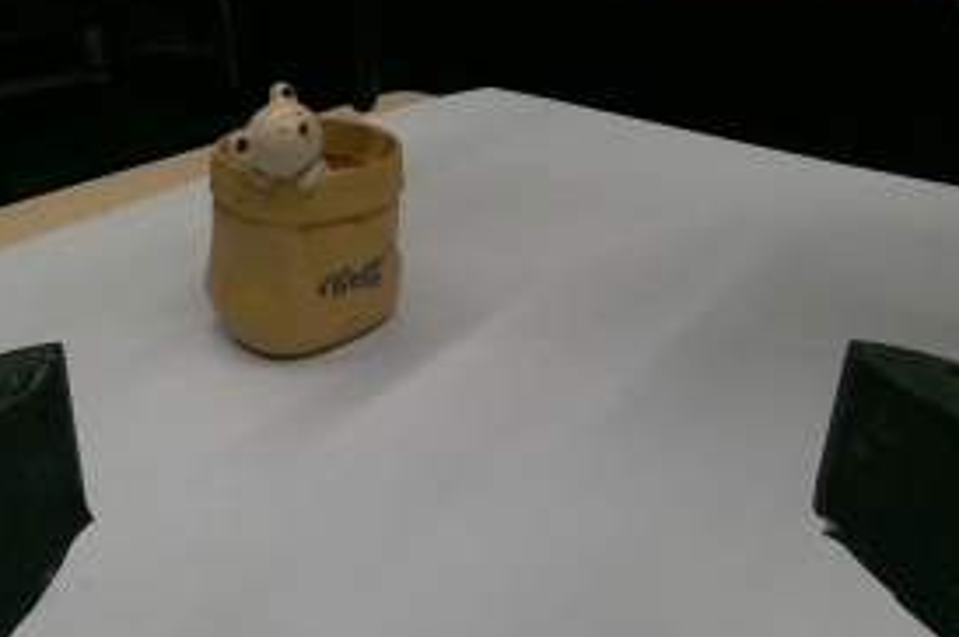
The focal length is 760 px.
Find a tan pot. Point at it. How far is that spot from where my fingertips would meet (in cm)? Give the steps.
Where the fingertips would meet: pixel (463, 381), depth ≈ 11.2 cm
Tan pot: pixel (306, 253), depth ≈ 29.3 cm
Ahead = object depth − fingertip depth = 29.3 − 11.2 = 18.1 cm
Right of the fingertips ≈ -4.4 cm
Down from the fingertips ≈ -4.6 cm
Distance = √(ahead² + right² + down²) = √(18.1² + (-4.4)² + (-4.6)²) = 19.2 cm
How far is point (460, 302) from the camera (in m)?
0.363
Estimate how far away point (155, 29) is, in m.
1.850
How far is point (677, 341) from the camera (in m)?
0.340
